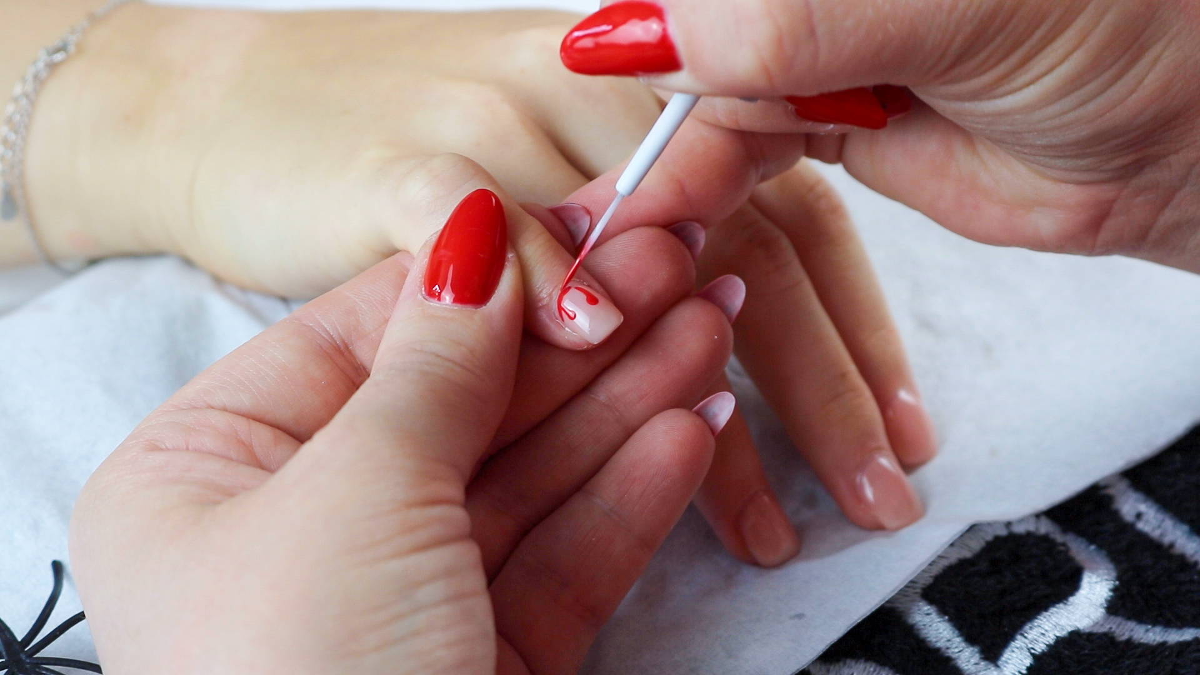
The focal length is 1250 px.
depth to the nail art brush at (640, 166) - 18.0cm
